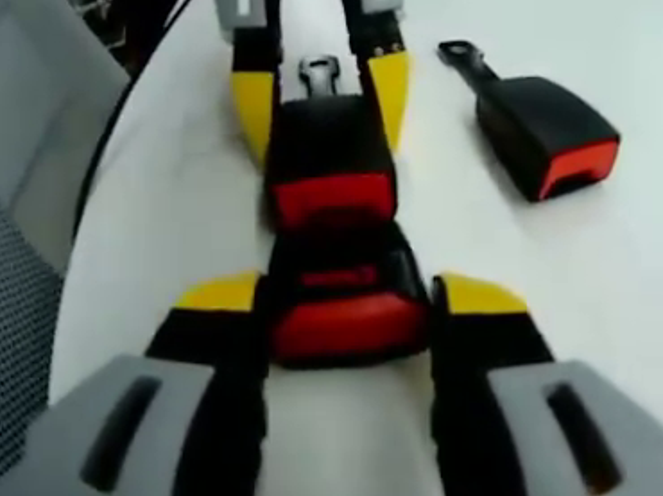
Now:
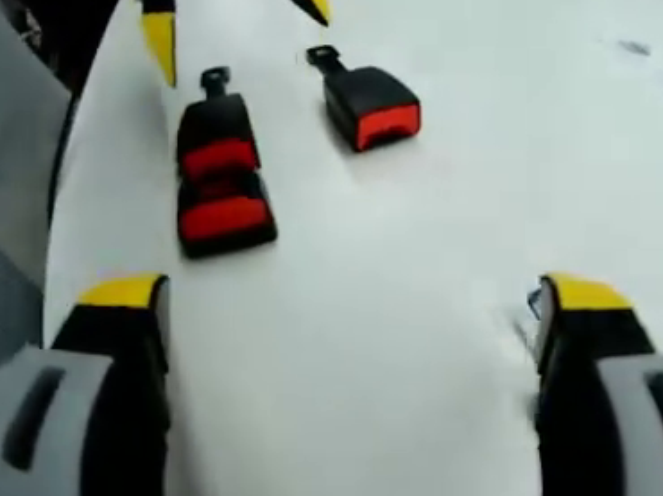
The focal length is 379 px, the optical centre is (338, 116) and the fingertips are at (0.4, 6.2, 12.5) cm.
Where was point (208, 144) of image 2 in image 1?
[323, 175]
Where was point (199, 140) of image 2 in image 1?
[308, 167]
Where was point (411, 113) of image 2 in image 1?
[608, 152]
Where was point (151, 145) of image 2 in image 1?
[222, 138]
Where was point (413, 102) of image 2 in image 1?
[612, 138]
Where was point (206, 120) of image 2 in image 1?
[315, 135]
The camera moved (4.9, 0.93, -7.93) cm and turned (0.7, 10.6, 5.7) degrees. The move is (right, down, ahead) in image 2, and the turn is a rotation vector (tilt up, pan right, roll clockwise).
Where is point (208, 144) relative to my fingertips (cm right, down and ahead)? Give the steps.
Match in image 1: (323, 175)
Lens distortion: too large to triangulate
Depth ≈ 21.7 cm
Right of the camera ≈ -7.7 cm
Down from the camera ≈ 1.7 cm
From the fingertips = (right, down, depth) − fingertips = (-7.7, 1.7, 21.7) − (0.4, 6.2, 12.5) = (-8.1, -4.5, 9.2) cm
Would closing now pinch that exact spot? no
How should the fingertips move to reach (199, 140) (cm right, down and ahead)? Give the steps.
Match in image 1: (308, 167)
Lens distortion: too large to triangulate
Depth ≈ 21.8 cm
Right of the camera ≈ -8.3 cm
Down from the camera ≈ 1.5 cm
From the fingertips = (right, down, depth) − fingertips = (-8.3, 1.5, 21.8) − (0.4, 6.2, 12.5) = (-8.7, -4.7, 9.3) cm
Would closing now pinch that exact spot? no
